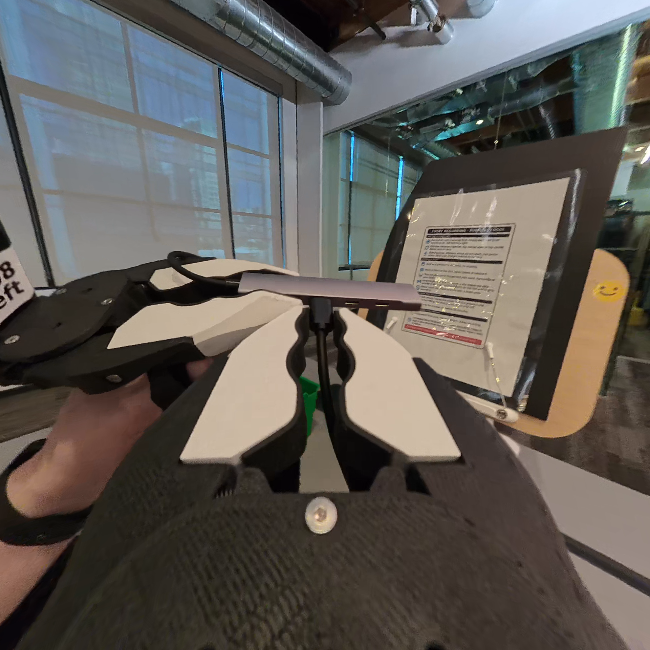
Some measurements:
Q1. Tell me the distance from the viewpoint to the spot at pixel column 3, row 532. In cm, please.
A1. 15.7 cm

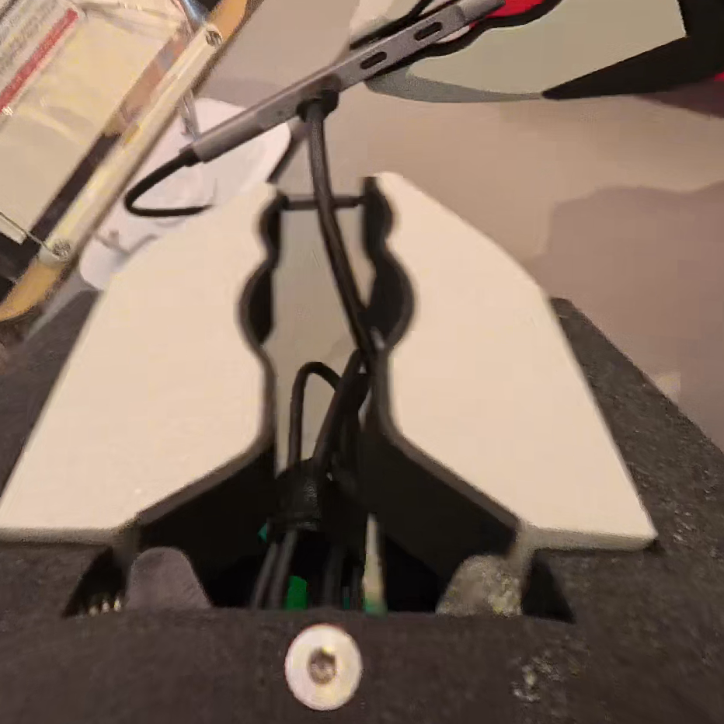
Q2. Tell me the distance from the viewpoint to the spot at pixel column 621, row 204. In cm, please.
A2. 40.7 cm

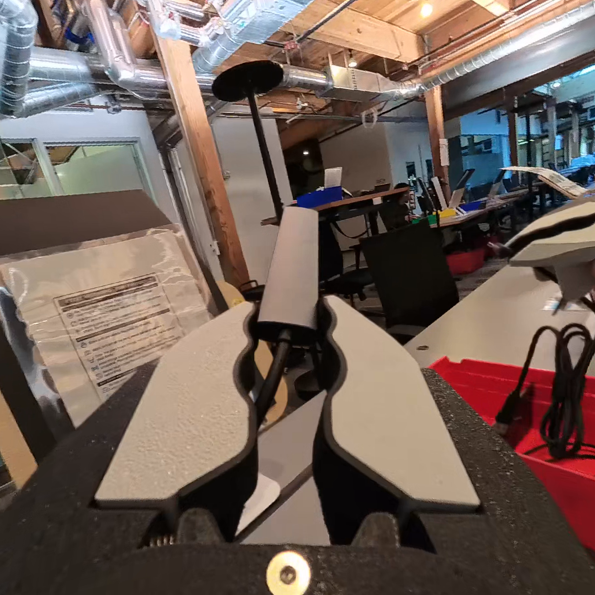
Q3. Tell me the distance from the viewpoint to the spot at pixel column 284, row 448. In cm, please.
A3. 64.4 cm

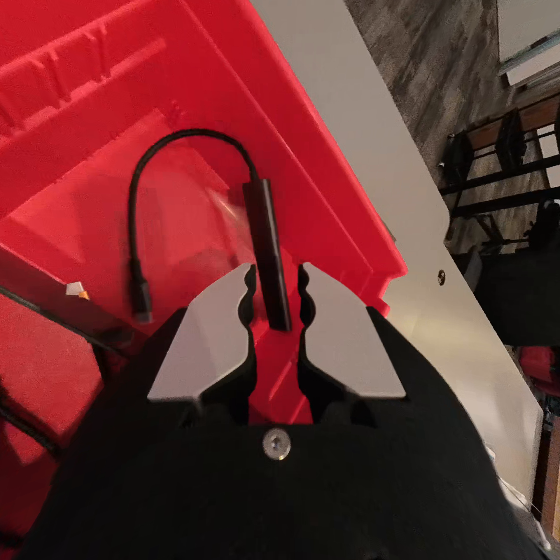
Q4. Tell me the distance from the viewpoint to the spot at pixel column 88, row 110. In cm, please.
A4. 12.1 cm

